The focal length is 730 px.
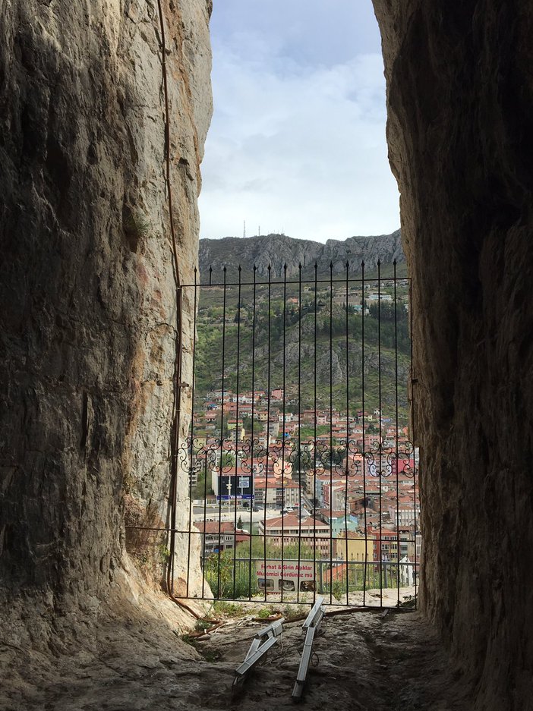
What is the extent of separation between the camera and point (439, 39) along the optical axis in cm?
552

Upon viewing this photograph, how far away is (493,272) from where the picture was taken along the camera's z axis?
4.76 m

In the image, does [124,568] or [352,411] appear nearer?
[124,568]

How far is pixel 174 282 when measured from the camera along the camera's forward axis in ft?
29.8

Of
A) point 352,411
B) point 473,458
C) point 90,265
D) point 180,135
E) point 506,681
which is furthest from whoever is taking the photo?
point 352,411

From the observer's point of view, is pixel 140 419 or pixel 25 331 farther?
pixel 140 419

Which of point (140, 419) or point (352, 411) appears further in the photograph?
point (352, 411)

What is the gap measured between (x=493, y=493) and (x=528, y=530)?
744 mm

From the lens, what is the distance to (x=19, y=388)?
17.8 feet

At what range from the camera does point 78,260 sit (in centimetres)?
629

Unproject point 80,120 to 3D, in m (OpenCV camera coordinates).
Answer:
(-1.62, -2.05, 6.39)

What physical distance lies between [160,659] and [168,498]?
2855 mm

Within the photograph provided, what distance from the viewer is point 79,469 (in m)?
6.24

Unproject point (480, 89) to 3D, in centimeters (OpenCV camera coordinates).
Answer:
(141, -176, 479)

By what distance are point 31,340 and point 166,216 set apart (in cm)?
371

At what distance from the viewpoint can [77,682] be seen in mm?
5073

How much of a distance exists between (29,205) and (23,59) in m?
1.13

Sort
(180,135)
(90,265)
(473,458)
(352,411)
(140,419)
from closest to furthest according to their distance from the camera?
(473,458), (90,265), (140,419), (180,135), (352,411)

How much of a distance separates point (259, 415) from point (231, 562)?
8.93 ft

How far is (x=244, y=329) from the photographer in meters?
18.5

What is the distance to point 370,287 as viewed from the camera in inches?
419

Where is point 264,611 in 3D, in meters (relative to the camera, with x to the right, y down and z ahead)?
(-0.02, 2.90, 8.38)

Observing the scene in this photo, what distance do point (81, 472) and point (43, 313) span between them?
143 centimetres
